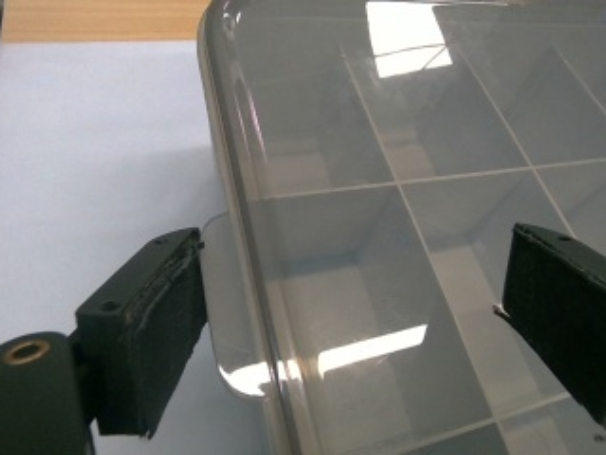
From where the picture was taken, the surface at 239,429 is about 14.9 centimetres away.
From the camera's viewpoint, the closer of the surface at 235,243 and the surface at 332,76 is the surface at 235,243.
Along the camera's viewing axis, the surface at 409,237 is 13.9 centimetres out.
